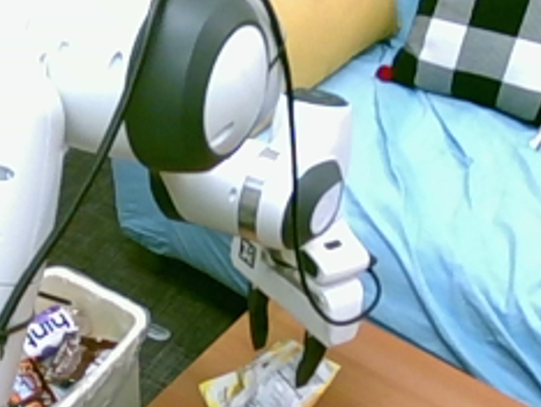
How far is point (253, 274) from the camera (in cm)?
107.0
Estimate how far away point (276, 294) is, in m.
1.038
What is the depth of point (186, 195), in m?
0.867
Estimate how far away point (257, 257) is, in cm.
105.2
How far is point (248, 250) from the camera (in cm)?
106.5
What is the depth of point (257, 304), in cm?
109.5
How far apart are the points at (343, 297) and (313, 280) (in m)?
0.036
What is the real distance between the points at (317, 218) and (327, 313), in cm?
13.4
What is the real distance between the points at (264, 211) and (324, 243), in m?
0.130
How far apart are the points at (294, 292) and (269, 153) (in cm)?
20.2
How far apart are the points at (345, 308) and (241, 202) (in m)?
0.184
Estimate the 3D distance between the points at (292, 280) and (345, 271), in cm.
8.6
